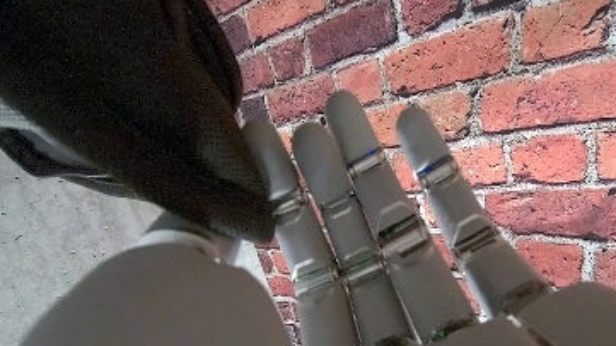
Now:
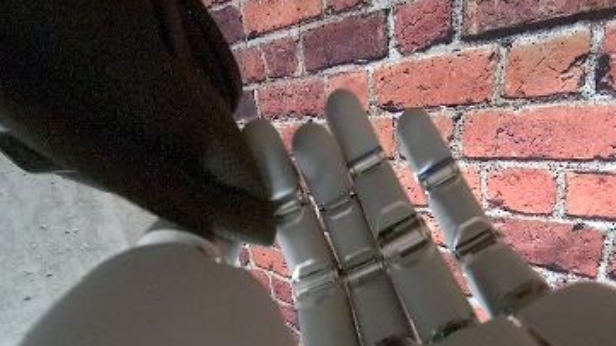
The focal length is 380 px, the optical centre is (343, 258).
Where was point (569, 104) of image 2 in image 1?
[593, 61]
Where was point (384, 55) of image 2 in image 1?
[394, 40]
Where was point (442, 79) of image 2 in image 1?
[455, 55]
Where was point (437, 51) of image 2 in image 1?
[448, 28]
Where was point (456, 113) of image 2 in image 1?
[473, 88]
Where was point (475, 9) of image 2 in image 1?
out of view
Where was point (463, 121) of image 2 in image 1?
[480, 96]
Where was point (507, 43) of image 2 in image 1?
[521, 7]
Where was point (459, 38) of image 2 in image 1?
[470, 10]
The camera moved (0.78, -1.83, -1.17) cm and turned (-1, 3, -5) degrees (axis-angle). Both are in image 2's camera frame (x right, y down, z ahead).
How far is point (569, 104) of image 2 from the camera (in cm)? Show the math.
In image 1: (593, 61)
Lens distortion: small, but non-square pixels can throw off triangulation
Depth ≈ 43.8 cm
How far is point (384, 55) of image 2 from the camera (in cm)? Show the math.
In image 1: (394, 40)
Lens distortion: small, but non-square pixels can throw off triangulation
Depth ≈ 56.8 cm
